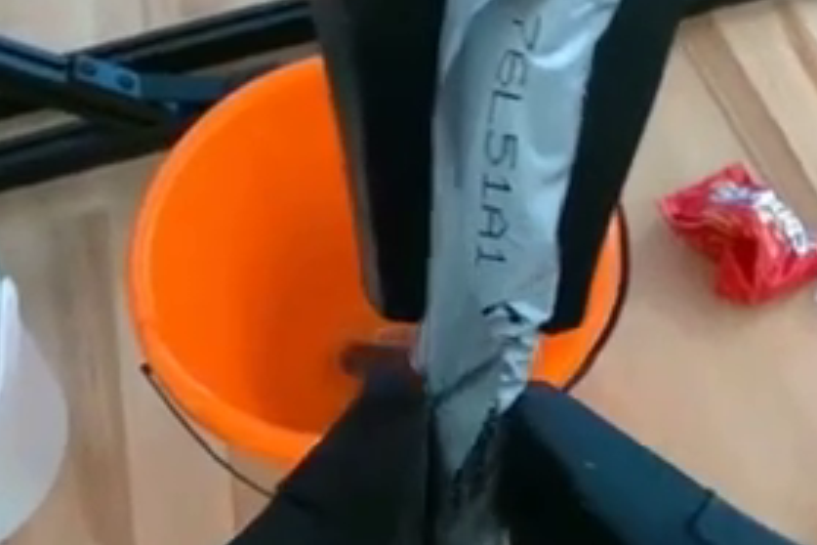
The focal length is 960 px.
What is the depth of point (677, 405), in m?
0.42
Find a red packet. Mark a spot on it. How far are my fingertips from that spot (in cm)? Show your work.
Where the fingertips would meet: pixel (485, 428), depth ≈ 10.9 cm
Red packet: pixel (727, 212), depth ≈ 43.7 cm
Ahead = object depth - fingertip depth = 43.7 - 10.9 = 32.8 cm
Right of the fingertips ≈ 14.3 cm
Down from the fingertips ≈ -4.3 cm
Straight-line distance = √(ahead² + right² + down²) = √(32.8² + 14.3² + (-4.3)²) = 36.0 cm
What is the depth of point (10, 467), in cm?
39.0
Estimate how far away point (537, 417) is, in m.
0.09
